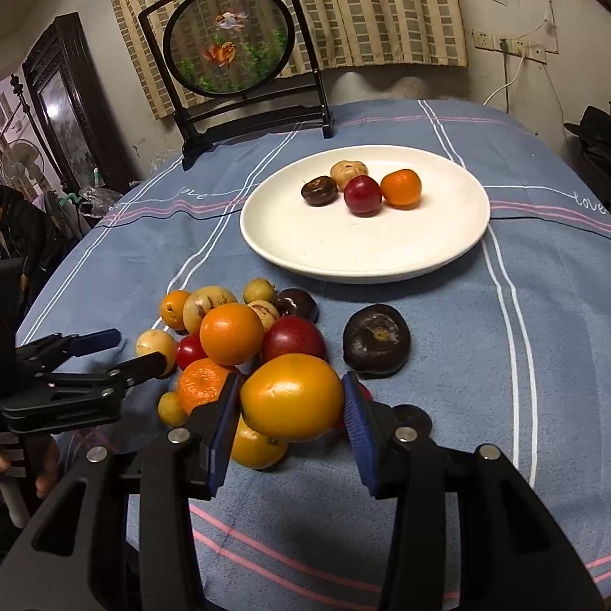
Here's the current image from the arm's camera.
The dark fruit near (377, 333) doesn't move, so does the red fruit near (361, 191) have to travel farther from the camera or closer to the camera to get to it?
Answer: closer
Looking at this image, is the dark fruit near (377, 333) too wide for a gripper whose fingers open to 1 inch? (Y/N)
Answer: Y
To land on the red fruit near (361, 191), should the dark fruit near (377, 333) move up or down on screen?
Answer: up
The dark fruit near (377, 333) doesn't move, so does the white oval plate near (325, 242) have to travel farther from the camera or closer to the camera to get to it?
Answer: closer
